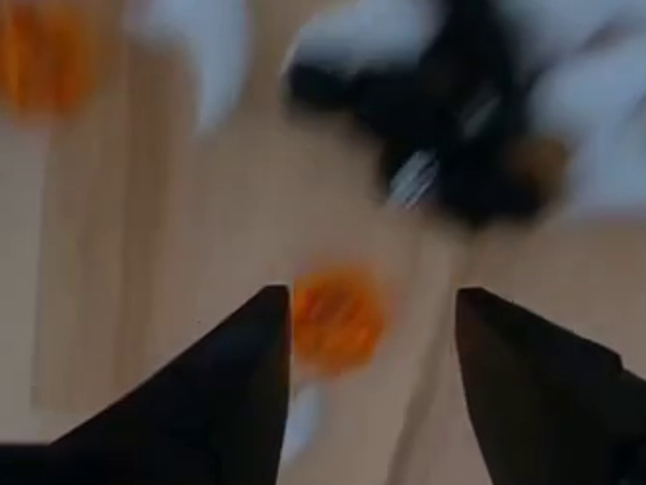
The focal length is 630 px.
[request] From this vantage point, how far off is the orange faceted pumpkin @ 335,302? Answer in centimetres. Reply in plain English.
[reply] Roughly 13.9 centimetres.
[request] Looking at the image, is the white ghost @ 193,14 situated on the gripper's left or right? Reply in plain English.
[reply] The white ghost @ 193,14? left.
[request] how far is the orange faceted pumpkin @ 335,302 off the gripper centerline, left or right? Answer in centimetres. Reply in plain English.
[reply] 0.9 centimetres to the left.
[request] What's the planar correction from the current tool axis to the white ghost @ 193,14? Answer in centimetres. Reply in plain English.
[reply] Move 3.6 centimetres to the left and 5.0 centimetres up.
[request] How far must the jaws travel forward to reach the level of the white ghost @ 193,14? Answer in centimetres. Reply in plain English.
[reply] Approx. 2.7 centimetres.
